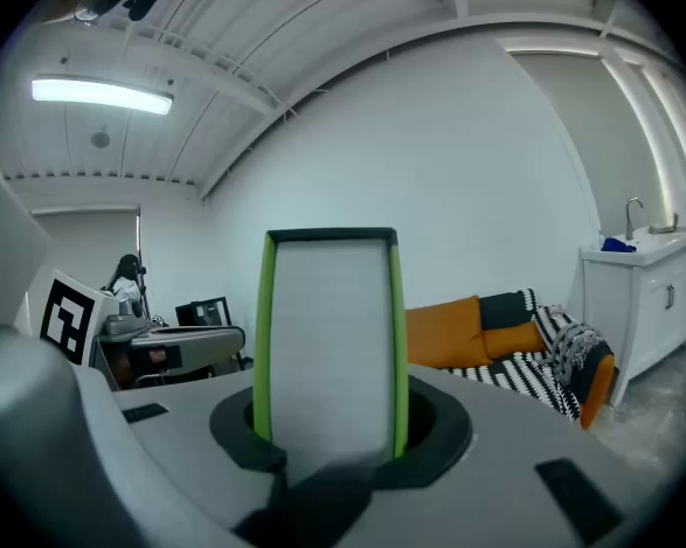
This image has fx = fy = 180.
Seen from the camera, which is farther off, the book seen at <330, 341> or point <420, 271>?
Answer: Point <420, 271>, I'd say.
